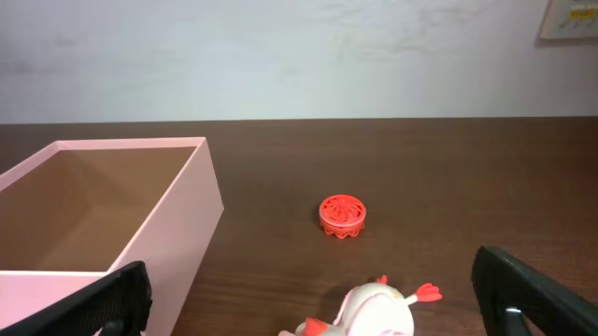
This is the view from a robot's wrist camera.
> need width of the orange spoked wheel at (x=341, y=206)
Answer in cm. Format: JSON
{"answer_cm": 4.9}
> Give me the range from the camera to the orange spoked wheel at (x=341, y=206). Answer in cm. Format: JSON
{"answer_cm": 34.8}
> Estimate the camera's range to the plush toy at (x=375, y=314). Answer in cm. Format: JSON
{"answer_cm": 21.1}
